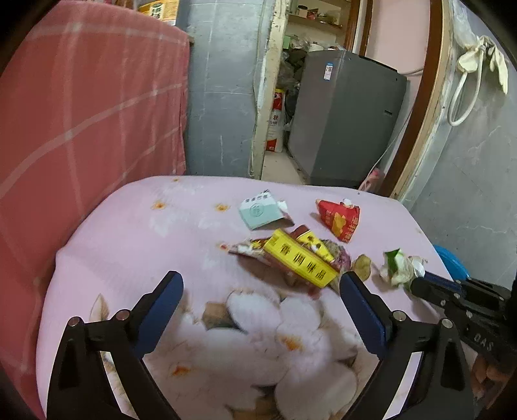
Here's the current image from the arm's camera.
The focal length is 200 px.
Moving the pale teal box at (260, 209) over to the torn red packet requires a horizontal shift in the frame to the right.
Pushing the pale teal box at (260, 209) to the yellow carton at (300, 261) moves it, in depth from the camera, closer
In this photo, the way the pale teal box at (260, 209) must go, left or right, to reach the dry leaf-like scrap is right.
toward the torn red packet, the camera-relative depth direction for the yellow carton at (300, 261): farther
